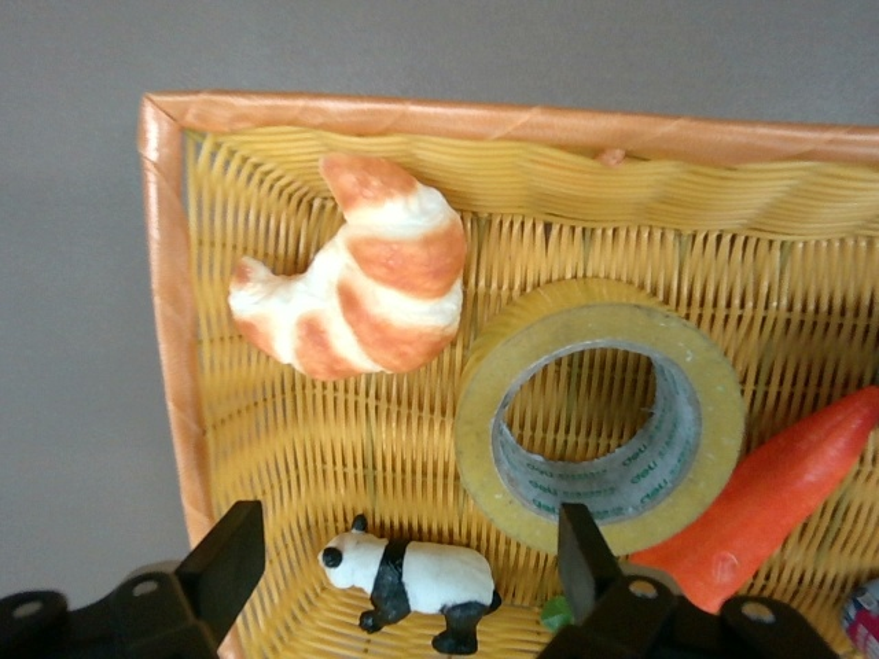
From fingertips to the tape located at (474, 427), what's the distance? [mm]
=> approx 60 mm
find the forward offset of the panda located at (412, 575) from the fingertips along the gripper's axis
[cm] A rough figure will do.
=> Approximately 9 cm.
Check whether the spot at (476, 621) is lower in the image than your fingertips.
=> Yes.
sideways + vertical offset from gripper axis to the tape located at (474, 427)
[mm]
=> Right by 22 mm / up by 21 mm.
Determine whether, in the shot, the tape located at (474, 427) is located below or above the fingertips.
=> Above.
